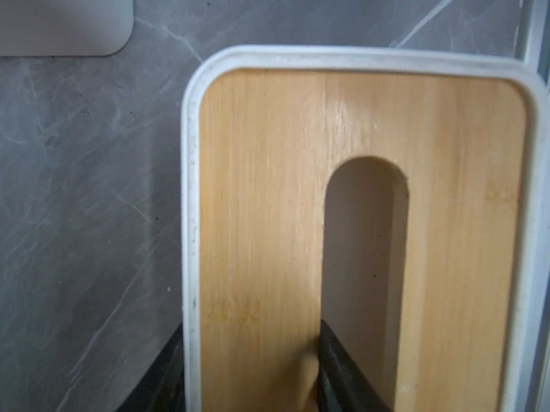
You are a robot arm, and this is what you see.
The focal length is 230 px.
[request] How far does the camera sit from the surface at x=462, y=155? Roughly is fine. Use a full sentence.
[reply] The range from the camera to the surface at x=462, y=155 is 9 cm.
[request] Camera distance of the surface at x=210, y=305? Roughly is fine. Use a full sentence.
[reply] Measured from the camera, the surface at x=210, y=305 is 8 cm away.
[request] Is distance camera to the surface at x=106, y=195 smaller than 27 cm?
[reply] Yes.
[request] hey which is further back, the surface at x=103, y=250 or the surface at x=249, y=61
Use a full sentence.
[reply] In this photo, of the surface at x=103, y=250 and the surface at x=249, y=61, the more distant one is the surface at x=103, y=250.
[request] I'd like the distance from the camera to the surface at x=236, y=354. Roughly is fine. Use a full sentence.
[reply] Looking through the camera, the surface at x=236, y=354 is about 8 cm away.
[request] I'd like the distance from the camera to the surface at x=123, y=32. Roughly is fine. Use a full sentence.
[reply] The range from the camera to the surface at x=123, y=32 is 12 cm.
